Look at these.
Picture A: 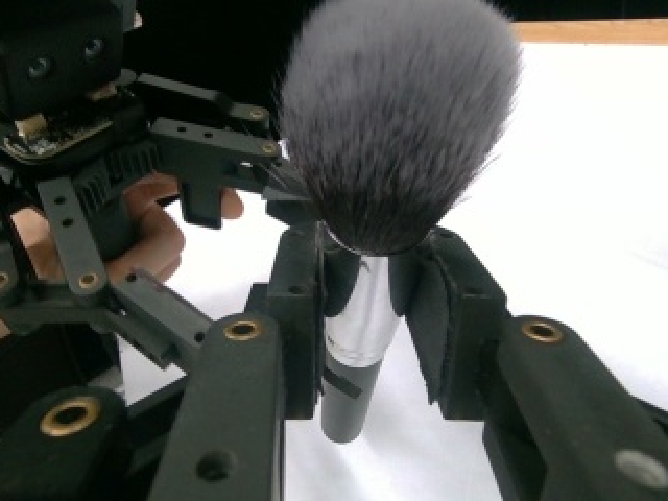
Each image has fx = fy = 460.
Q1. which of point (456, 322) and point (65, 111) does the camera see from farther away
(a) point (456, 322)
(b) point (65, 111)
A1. b

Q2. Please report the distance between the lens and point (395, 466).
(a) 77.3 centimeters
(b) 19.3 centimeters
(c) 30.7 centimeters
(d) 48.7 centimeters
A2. b

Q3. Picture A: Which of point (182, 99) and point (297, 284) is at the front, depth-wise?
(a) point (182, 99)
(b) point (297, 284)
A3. b

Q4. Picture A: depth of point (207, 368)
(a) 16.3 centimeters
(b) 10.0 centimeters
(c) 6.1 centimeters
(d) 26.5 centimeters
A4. c

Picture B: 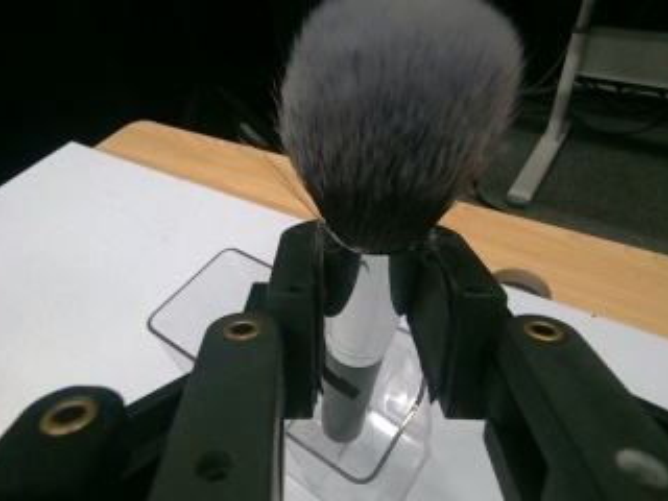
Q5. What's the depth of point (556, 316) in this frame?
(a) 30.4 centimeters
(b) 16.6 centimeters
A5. a

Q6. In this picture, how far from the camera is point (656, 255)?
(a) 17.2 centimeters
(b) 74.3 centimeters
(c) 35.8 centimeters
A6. c

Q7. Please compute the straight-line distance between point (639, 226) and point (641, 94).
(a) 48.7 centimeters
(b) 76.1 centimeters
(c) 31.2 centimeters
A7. b

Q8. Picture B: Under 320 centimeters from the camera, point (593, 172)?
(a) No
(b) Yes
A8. b

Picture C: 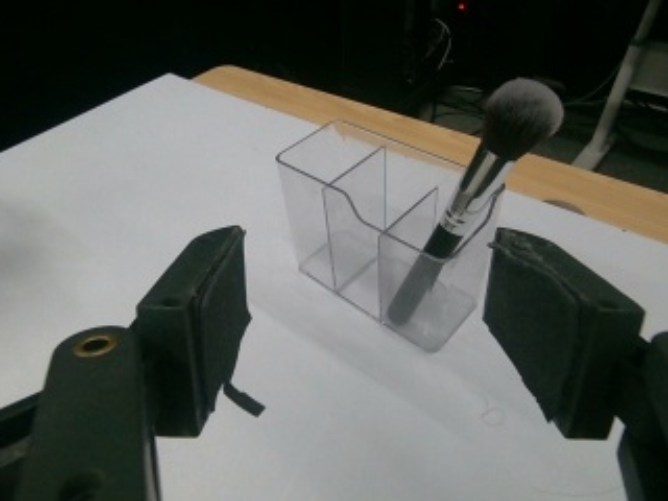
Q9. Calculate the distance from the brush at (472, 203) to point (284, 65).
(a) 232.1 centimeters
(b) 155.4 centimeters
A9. b

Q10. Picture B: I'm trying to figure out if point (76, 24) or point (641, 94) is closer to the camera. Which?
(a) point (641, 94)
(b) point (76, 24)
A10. b

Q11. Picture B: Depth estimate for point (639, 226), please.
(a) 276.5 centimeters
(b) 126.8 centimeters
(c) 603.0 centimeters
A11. b

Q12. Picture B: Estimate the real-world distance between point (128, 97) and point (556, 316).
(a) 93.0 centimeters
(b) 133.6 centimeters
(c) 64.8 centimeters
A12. b

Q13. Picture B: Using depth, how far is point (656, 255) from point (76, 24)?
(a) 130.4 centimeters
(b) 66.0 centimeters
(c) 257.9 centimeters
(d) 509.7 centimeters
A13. a

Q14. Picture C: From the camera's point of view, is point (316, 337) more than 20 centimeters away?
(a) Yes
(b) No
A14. a

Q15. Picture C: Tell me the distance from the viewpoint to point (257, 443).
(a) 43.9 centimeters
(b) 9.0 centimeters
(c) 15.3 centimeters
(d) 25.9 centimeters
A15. d

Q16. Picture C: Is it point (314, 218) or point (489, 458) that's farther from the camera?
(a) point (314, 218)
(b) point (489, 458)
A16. a

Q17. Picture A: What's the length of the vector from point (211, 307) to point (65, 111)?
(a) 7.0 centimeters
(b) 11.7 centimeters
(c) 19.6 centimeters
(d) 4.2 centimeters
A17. c

